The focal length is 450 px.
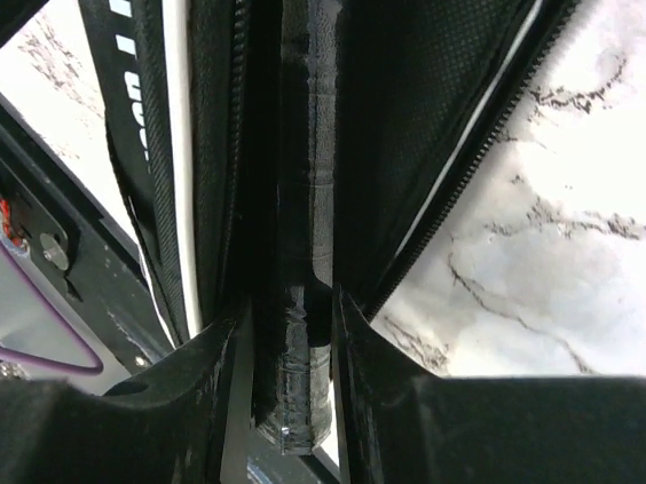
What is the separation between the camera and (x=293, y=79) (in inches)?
3.97

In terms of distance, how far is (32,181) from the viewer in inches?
11.53

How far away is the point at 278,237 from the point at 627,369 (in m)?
0.10

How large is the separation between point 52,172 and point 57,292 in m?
0.15

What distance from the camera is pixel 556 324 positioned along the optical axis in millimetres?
130

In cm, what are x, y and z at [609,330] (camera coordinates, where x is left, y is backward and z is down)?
(-7.7, -12.1, 2.4)

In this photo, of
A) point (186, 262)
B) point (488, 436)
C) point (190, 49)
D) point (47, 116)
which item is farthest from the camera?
point (47, 116)

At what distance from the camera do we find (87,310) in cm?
35.2

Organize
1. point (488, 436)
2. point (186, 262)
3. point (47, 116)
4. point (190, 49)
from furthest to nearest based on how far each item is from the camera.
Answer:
point (47, 116) → point (186, 262) → point (190, 49) → point (488, 436)

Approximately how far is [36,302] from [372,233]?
0.42 meters

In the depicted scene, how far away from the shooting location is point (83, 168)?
0.816 feet

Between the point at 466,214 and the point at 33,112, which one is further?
the point at 33,112

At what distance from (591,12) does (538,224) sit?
50 mm

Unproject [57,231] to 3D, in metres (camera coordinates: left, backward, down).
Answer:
(0.178, -0.295, -0.007)

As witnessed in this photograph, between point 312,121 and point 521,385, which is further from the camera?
point 312,121

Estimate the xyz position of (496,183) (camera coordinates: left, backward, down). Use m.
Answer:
(-0.046, -0.120, -0.015)

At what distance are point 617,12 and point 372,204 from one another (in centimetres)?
7.2

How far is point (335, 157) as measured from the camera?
0.11 meters

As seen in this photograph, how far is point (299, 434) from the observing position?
14.5cm

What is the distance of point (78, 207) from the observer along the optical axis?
0.28 m

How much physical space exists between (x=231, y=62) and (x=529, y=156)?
7.4cm

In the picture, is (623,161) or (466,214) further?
(466,214)

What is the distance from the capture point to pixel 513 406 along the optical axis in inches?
1.30
